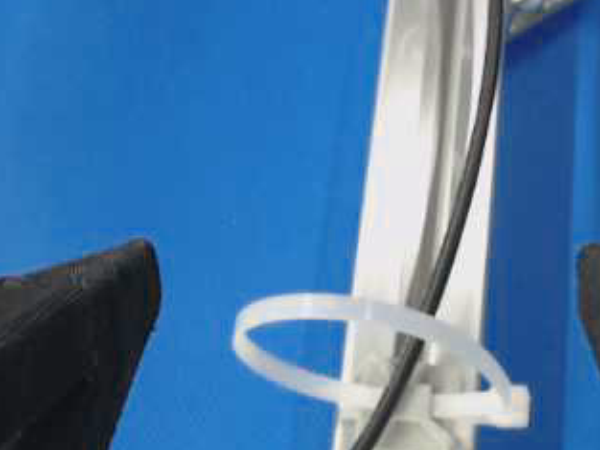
In this picture, how far from the camera is the spot at (365, 418) in cm? Tell me briefly.

Roughly 24.8 cm from the viewpoint.

How far away from the viewer does the spot at (560, 60) sit in cm? Tell me briefly.

Depth: 32.4 cm.

The spot at (482, 357) or the spot at (361, 112): which one is nearer the camera? Tell me briefly.

The spot at (482, 357), I think.

